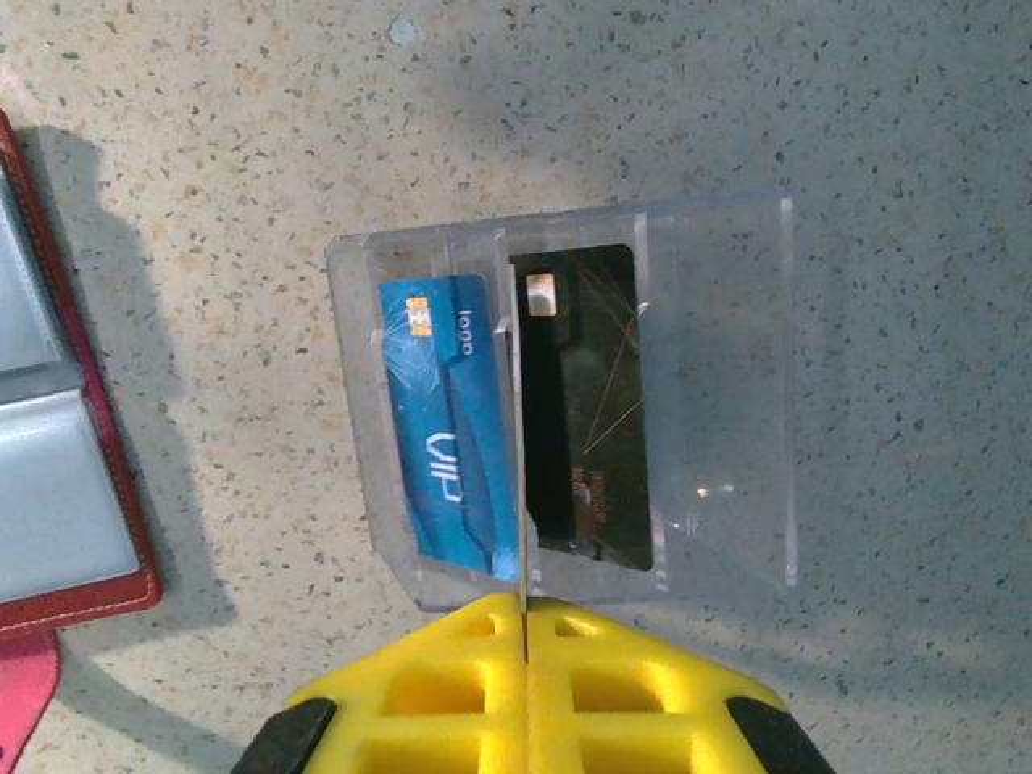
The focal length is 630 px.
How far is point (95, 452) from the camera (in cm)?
19.4
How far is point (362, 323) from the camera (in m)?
0.202
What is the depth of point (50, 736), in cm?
22.0
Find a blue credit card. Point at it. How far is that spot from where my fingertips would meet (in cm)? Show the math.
Where the fingertips would meet: pixel (527, 628), depth ~ 9.3 cm
Blue credit card: pixel (439, 355), depth ~ 17.3 cm
Forward = object depth - fingertip depth = 17.3 - 9.3 = 8.0 cm
Right of the fingertips ~ -2.3 cm
Down from the fingertips ~ -4.5 cm
Straight-line distance = sqrt(forward**2 + right**2 + down**2) = sqrt(8.0**2 + (-2.3)**2 + (-4.5)**2) = 9.5 cm
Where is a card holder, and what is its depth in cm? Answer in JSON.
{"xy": [76, 557], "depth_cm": 19.9}
